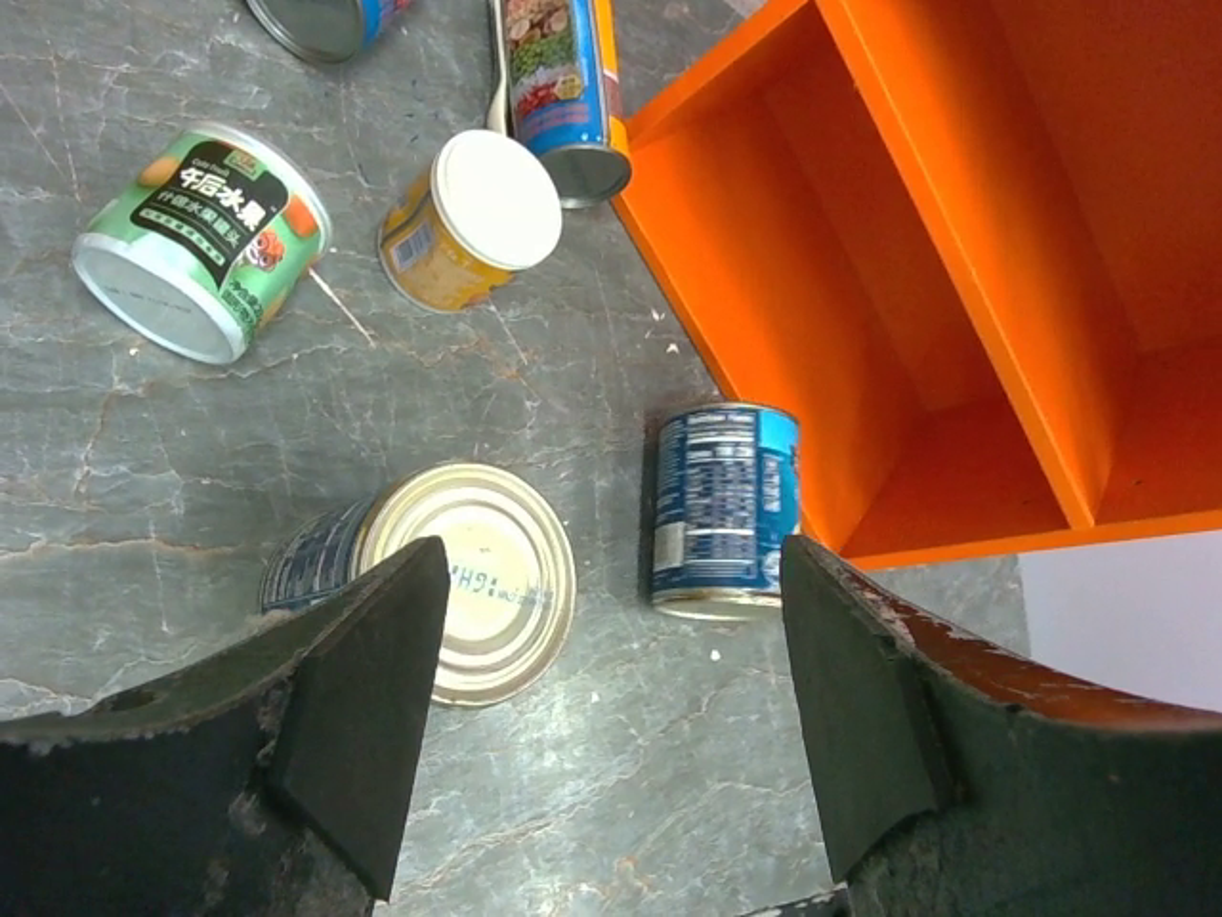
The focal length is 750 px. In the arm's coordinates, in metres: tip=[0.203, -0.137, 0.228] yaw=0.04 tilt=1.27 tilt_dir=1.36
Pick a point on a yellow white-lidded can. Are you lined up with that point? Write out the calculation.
Yellow white-lidded can: pixel (478, 218)
Going straight down, the gripper lands at: (280, 626)
Gap right in the image ~ 0.041 m
Gap up in the image ~ 0.176 m
Image right, in the arm's axes = (cos(yaw), sin(yaw)) = (cos(0.04), sin(0.04)) = (0.999, 0.040)
Image up, in the arm's axes = (-sin(yaw), cos(yaw)) = (-0.040, 0.999)
Move = gap right * image right + gap up * image up = 0.041 * (0.999, 0.040) + 0.176 * (-0.040, 0.999) = (0.034, 0.177) m
Goal = tip + move = (0.203, -0.137) + (0.034, 0.177) = (0.237, 0.040) m
Distance to move = sqrt(0.034**2 + 0.177**2) = 0.180 m
Lined up (within 0.02 m)? 0.180 >= 0.02, so no
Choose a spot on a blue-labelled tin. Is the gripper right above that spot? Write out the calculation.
Blue-labelled tin: pixel (566, 104)
Going straight down, the gripper lands at: (280, 626)
Gap right in the image ~ 0.095 m
Gap up in the image ~ 0.281 m
Image right, in the arm's axes = (cos(yaw), sin(yaw)) = (cos(0.04), sin(0.04)) = (0.999, 0.040)
Image up, in the arm's axes = (-sin(yaw), cos(yaw)) = (-0.040, 0.999)
Move = gap right * image right + gap up * image up = 0.095 * (0.999, 0.040) + 0.281 * (-0.040, 0.999) = (0.084, 0.285) m
Goal = tip + move = (0.203, -0.137) + (0.084, 0.285) = (0.287, 0.148) m
Distance to move = sqrt(0.084**2 + 0.285**2) = 0.297 m
Lined up (within 0.02 m)? 0.297 >= 0.02, so no
